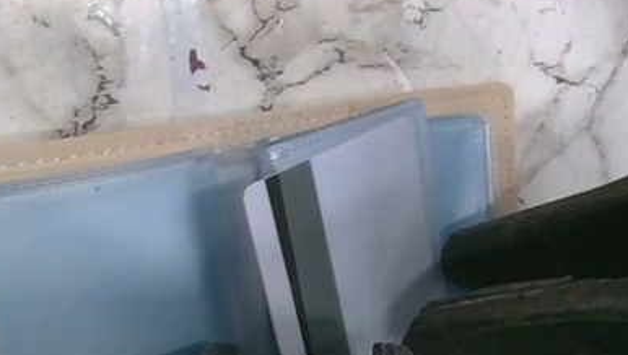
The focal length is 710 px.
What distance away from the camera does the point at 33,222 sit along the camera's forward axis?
4.67 inches

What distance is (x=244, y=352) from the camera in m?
0.148

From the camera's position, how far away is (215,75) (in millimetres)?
146

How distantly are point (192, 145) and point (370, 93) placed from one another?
0.048 m

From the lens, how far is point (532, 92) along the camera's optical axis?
0.682 ft

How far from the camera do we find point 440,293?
0.587 ft

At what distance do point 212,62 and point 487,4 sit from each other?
8.4 centimetres

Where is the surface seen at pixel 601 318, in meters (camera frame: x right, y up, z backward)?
(0.055, -0.027, -0.131)

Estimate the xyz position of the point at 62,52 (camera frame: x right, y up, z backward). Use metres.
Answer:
(-0.044, 0.021, -0.128)

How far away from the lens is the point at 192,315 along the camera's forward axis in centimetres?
13.9

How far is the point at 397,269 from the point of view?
0.164m

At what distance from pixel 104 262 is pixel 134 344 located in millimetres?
17

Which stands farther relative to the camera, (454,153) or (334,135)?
(454,153)

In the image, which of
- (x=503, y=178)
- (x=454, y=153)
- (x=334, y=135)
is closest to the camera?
(x=334, y=135)

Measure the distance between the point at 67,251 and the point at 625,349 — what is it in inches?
4.17

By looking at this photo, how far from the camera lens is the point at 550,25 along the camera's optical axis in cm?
21.0

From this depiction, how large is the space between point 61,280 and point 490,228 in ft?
0.331

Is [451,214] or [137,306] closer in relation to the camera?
[137,306]

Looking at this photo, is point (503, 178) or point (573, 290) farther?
point (503, 178)

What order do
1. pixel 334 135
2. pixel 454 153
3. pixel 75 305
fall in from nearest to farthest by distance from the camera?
pixel 75 305 < pixel 334 135 < pixel 454 153

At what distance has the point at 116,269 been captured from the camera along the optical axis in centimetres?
12.8

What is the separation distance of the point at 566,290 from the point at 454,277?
4.4 cm

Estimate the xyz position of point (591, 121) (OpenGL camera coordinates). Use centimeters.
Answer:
(9.0, 1.8, -22.8)
